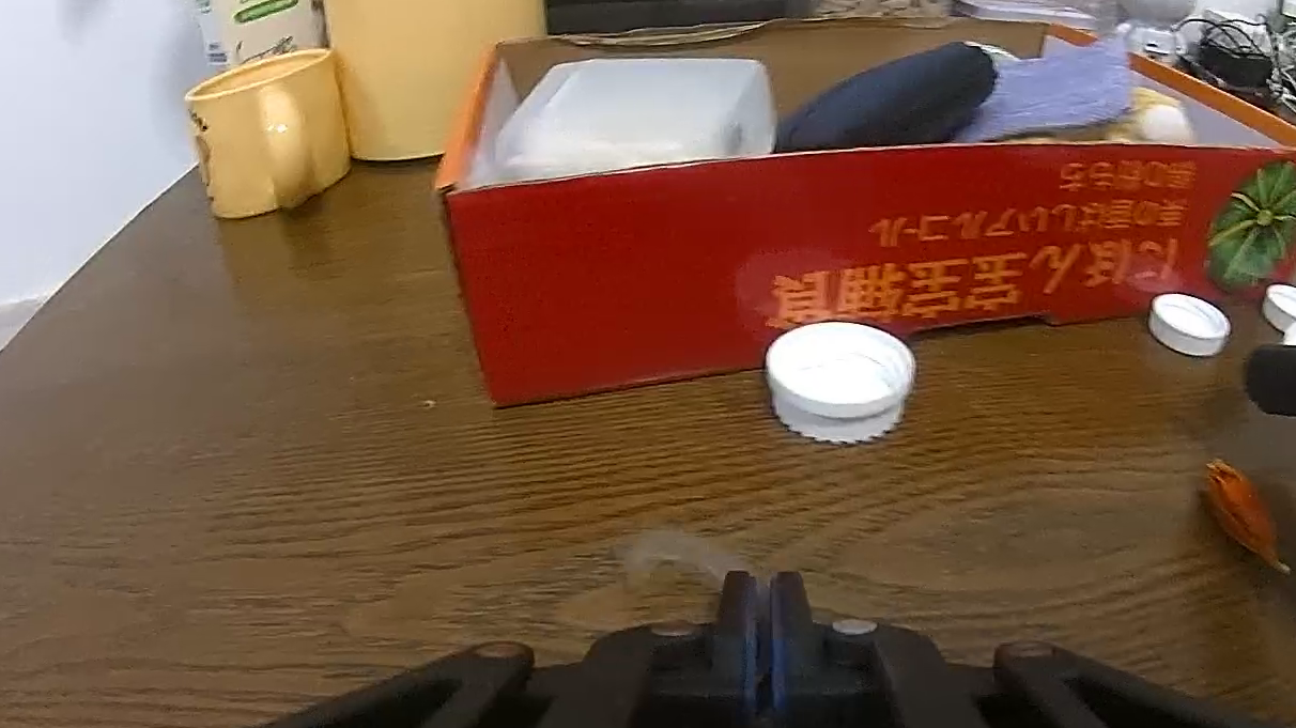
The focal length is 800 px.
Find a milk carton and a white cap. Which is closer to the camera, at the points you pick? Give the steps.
Milk carton: at (256, 6), depth ~ 41.8 cm
White cap: at (837, 378), depth ~ 21.9 cm
Depths: 21.9 < 41.8
Closer to the camera: white cap
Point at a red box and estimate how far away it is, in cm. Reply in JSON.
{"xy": [630, 277], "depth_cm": 21.6}
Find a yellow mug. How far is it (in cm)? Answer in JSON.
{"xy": [267, 123], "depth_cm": 32.9}
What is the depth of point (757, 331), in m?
0.24
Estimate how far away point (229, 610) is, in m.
0.17
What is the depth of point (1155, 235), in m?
0.25
